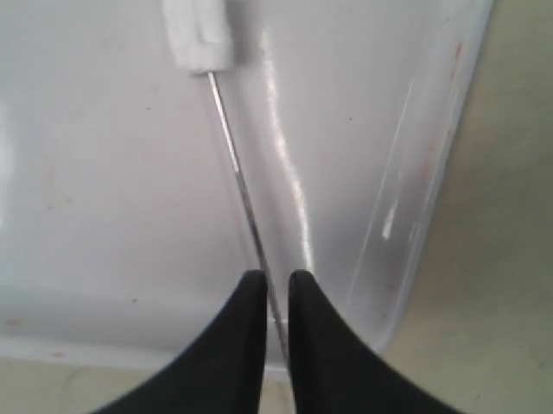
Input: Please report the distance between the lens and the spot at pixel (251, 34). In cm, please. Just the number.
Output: 14.8
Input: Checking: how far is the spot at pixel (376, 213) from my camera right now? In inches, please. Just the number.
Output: 6.7
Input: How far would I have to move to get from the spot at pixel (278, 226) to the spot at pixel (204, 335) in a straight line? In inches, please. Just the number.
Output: 3.2
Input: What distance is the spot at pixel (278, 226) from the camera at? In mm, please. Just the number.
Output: 159
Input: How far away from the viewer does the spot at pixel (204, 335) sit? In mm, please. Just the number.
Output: 82
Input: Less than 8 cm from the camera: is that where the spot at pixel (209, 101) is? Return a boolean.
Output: False
